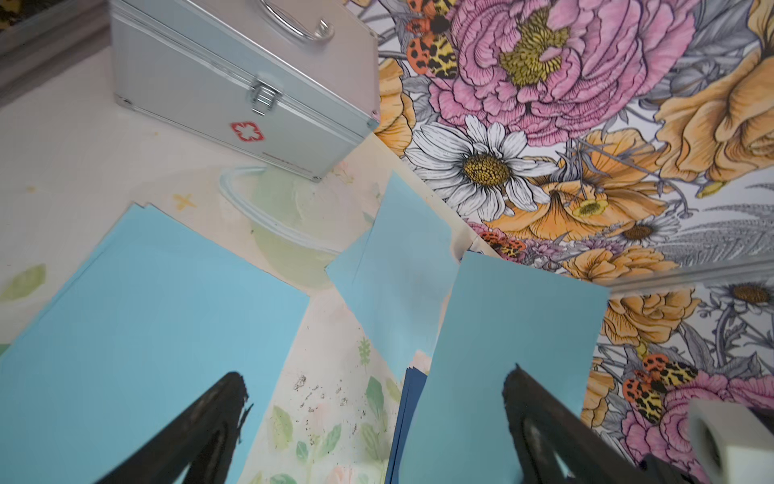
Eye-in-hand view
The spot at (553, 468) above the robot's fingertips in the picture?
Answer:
no
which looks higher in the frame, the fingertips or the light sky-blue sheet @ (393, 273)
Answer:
the light sky-blue sheet @ (393, 273)
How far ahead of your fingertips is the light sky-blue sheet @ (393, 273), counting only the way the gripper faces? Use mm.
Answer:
349
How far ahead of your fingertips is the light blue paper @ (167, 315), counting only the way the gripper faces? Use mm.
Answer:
147
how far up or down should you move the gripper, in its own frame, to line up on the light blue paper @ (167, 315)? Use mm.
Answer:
down by 103
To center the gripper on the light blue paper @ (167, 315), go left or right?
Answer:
left
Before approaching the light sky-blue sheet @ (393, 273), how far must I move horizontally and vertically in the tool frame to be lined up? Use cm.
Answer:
right by 2.7, down by 19.4
